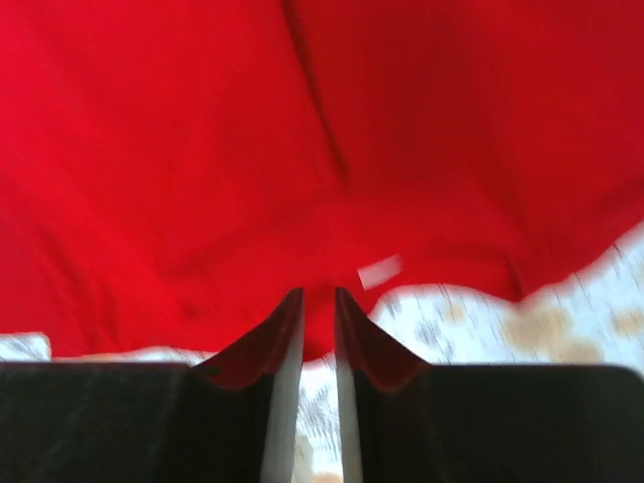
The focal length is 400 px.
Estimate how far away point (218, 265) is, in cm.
23.5
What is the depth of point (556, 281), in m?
0.223
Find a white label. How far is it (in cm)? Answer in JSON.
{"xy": [380, 272], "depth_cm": 22.9}
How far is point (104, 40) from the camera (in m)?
0.172
